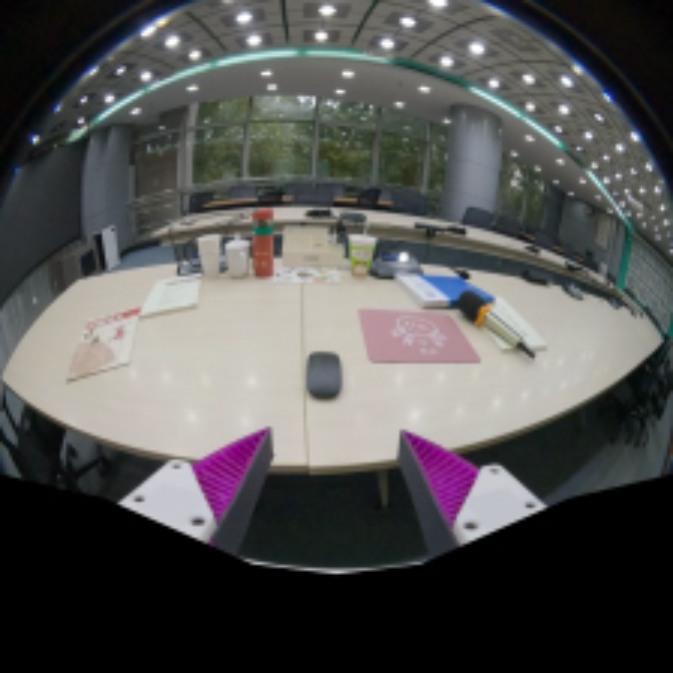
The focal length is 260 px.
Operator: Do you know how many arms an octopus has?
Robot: An octopus has eight arms.
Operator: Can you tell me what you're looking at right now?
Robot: I see a meeting room with a pale wooden table holding papers, cups, a bottle and other items, with large windows behind it and two gripper fingers in front.
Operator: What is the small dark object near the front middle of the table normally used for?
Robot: It is a computer mouse, used for moving the pointer and clicking on a screen.
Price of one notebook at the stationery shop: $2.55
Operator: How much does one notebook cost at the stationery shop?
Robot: One notebook costs $2.55.
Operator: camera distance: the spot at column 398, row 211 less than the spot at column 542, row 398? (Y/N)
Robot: N
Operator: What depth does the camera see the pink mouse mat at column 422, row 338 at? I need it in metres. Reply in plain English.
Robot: Close to 0.58 m.
